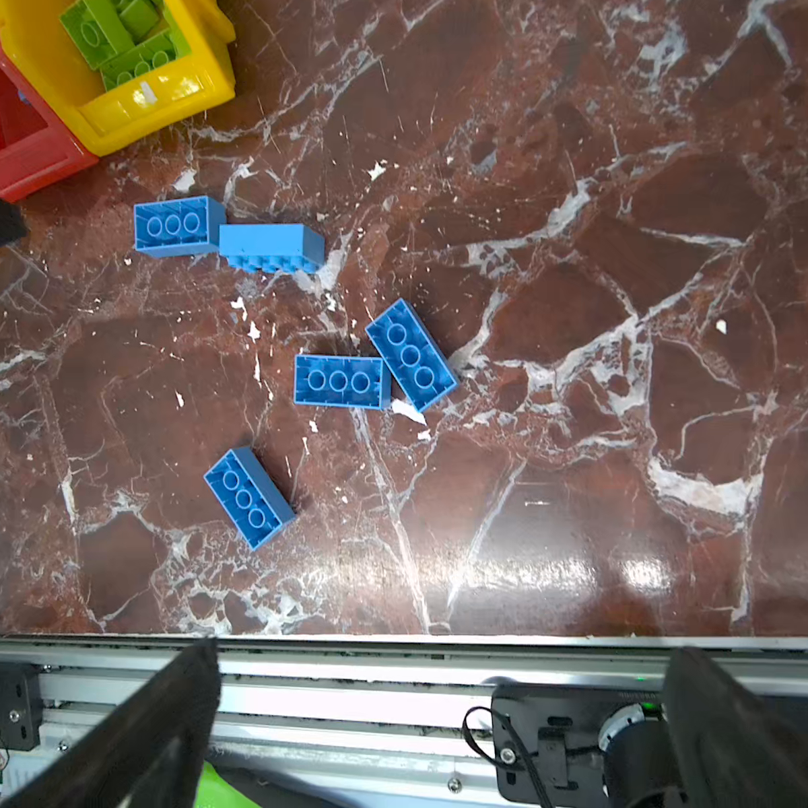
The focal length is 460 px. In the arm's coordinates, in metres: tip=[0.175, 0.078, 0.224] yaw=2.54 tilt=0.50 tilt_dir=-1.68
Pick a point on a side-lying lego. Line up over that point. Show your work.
Side-lying lego: at (271, 244)
Where the gripper would land: (510, 476)
Gap right in the picture ≈ -0.155 m
Gap up in the picture ≈ 0.145 m
Picture right, in the arm's axes = (cos(yaw), sin(yaw)) = (cos(2.54), sin(2.54)) = (-0.824, 0.566)
Picture up, in the arm's axes = (-sin(yaw), cos(yaw)) = (-0.566, -0.824)
Move = gap right × picture right + gap up × picture up = -0.155 × (-0.824, 0.566) + 0.145 × (-0.566, -0.824) = (0.046, -0.207) m
Target = tip + move = (0.175, 0.078) + (0.046, -0.207) = (0.221, -0.129) m
Distance to move = √(0.046² + (-0.207)²) = 0.212 m
Lined up already (within 0.02 m)? 0.212 ≥ 0.02, so no
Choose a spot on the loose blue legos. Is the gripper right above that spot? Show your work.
Loose blue legos: at (339, 382)
Where the gripper would land: (510, 476)
Gap right in the picture ≈ -0.115 m
Gap up in the picture ≈ 0.058 m
Picture right, in the arm's axes = (cos(yaw), sin(yaw)) = (cos(2.54), sin(2.54)) = (-0.824, 0.566)
Picture up, in the arm's axes = (-sin(yaw), cos(yaw)) = (-0.566, -0.824)
Move = gap right × picture right + gap up × picture up = -0.115 × (-0.824, 0.566) + 0.058 × (-0.566, -0.824) = (0.062, -0.113) m
Target = tip + move = (0.175, 0.078) + (0.062, -0.113) = (0.237, -0.035) m
Distance to move = √(0.062² + (-0.113)²) = 0.129 m
Lined up (within 0.02 m)? 0.129 ≥ 0.02, so no
